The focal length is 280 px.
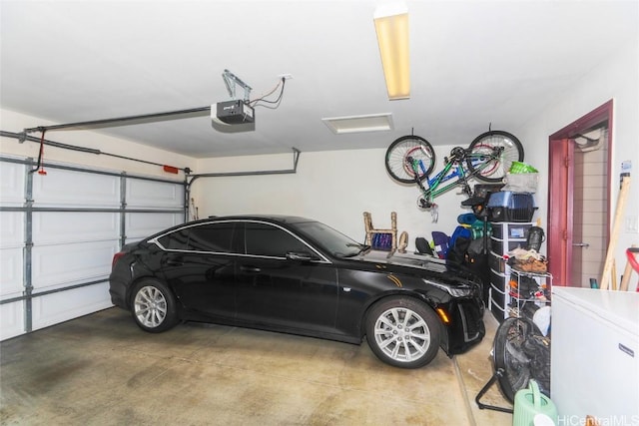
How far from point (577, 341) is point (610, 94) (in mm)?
2040

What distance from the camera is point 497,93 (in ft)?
9.45

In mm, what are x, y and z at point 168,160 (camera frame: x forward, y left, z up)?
(5613, 3019, 1056)

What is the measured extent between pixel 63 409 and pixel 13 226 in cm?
250

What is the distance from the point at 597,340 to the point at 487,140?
11.3ft

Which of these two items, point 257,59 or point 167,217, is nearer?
point 257,59

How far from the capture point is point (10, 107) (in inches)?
129

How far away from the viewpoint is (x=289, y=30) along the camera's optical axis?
6.15ft

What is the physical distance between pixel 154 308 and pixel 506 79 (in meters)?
4.41

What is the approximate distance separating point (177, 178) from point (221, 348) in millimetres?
4095

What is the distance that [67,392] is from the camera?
7.37ft

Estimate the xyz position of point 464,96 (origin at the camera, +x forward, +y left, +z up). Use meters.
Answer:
(2.96, -1.53, 1.23)

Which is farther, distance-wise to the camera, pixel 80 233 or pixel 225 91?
pixel 80 233

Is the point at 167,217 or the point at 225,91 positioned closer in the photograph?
the point at 225,91

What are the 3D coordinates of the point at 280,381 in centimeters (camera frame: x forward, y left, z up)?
(235, 33, -141)

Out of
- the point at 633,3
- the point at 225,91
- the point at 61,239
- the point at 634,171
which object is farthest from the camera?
the point at 61,239

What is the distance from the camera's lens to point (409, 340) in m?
2.53

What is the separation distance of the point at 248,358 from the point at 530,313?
102 inches

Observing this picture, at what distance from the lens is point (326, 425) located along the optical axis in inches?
73.5

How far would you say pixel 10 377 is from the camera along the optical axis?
2.47 metres

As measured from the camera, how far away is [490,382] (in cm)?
199

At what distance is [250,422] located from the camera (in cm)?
190

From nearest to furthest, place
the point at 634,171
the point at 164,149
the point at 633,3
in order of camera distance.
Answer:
1. the point at 633,3
2. the point at 634,171
3. the point at 164,149
